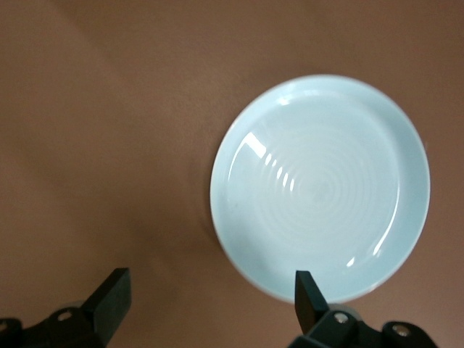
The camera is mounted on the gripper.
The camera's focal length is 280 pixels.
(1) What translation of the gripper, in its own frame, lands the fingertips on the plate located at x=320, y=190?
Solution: right by 0.085m, up by 0.038m, forward by 0.079m
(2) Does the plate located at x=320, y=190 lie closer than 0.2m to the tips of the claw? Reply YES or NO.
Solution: YES
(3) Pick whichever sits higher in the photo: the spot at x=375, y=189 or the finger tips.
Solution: the spot at x=375, y=189
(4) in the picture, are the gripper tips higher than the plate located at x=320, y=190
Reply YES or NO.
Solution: NO
